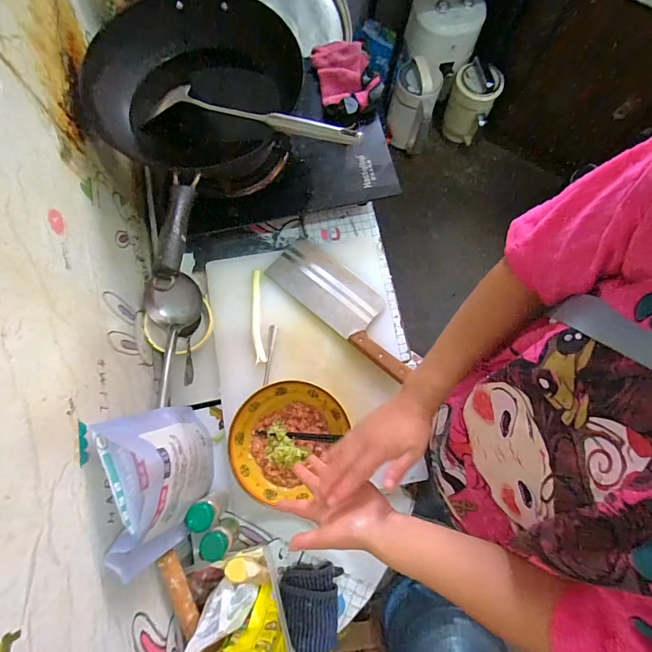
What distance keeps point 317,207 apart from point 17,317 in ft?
1.569

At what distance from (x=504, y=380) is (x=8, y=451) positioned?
0.438 meters

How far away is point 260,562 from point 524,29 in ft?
5.112

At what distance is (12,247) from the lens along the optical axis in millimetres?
381

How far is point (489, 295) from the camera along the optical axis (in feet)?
1.439

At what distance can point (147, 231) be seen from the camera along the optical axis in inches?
28.47

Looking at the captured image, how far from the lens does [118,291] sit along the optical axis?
23.05 inches

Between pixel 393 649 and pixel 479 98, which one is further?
pixel 479 98

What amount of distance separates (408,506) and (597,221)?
0.505 metres

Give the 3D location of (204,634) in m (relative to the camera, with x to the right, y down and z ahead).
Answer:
(-0.152, 0.385, 0.494)

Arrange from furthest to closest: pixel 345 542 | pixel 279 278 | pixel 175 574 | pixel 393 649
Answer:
pixel 393 649 → pixel 279 278 → pixel 175 574 → pixel 345 542

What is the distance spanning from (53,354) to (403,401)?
1.251 ft

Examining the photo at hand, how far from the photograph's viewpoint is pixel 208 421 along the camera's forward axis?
68.0 centimetres

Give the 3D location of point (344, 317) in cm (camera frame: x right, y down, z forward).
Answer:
(3.2, -1.6, 70.1)

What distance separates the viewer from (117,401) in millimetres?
515

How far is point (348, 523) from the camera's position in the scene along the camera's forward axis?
42.4 cm

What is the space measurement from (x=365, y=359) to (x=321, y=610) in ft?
1.266

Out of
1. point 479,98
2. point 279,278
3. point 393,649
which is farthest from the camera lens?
point 479,98

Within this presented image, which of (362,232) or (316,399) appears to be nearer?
(316,399)

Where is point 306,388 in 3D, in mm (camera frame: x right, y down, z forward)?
(-31, 100, 626)

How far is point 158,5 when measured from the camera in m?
0.628

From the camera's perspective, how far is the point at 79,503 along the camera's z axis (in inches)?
15.82
